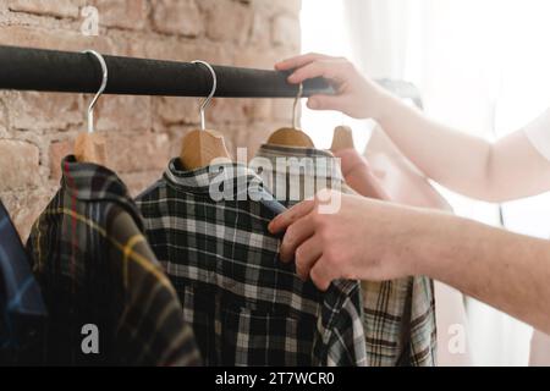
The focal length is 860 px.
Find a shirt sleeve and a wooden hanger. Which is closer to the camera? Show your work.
Shirt sleeve: pixel (149, 306), depth: about 75.2 cm
Wooden hanger: pixel (91, 138), depth: about 87.9 cm
Compare the depths: 75.2 < 87.9
Closer: shirt sleeve
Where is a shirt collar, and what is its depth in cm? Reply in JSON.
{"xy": [95, 185], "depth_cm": 82.6}
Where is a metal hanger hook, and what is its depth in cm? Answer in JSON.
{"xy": [100, 88], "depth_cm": 88.0}
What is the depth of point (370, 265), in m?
0.940
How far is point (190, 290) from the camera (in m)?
1.048
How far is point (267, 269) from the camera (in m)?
0.997
